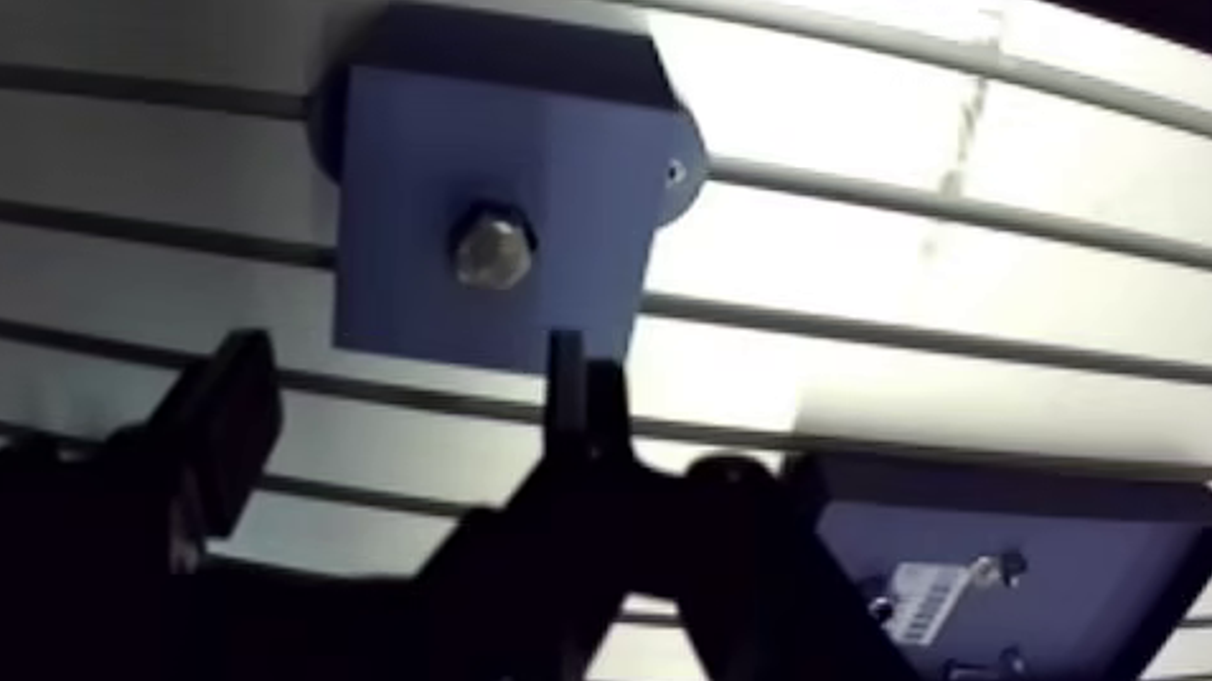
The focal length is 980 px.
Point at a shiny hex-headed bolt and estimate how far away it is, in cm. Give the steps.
Position in the image: (494, 237)
Edge pixels: (453, 250), (534, 250)
Span in the image = 534 - 453 = 81 px
Actual span ~ 1.8 cm
Distance from the camera = focal length * actual span / span in the image = 980 * 1.8 / 81 = 21.8 cm
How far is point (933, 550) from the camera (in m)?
0.37
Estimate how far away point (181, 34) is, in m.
0.27
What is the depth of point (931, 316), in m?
0.32
